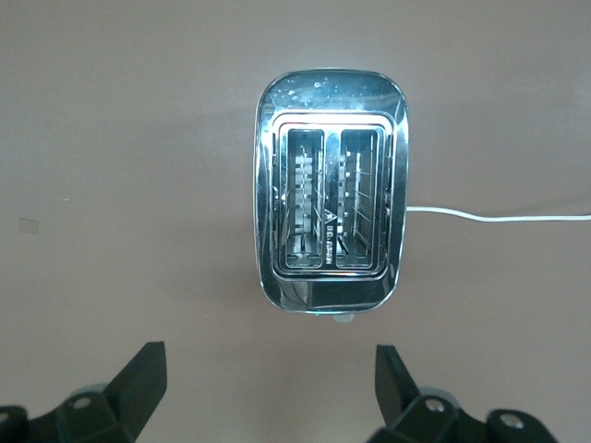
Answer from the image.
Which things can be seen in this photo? A toaster, a white cord, two black gripper fingers and a plain surface are in view.
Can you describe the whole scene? A shiny metal toaster with two empty slots sits on a plain greyish-beige surface, seen from above. A white cord runs from it to the right edge of the picture. Two black gripper fingers reach in from the bottom corners.
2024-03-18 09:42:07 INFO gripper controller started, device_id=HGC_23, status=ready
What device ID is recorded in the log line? HGC_23
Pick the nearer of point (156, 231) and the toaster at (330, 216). toaster at (330, 216)
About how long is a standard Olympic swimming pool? A standard Olympic swimming pool is 50 metres long.
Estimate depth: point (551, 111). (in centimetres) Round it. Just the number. 52
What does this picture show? It shows a shiny two-slot appliance seen from above on a plain surface, with two dark gripper fingers at the bottom edge.
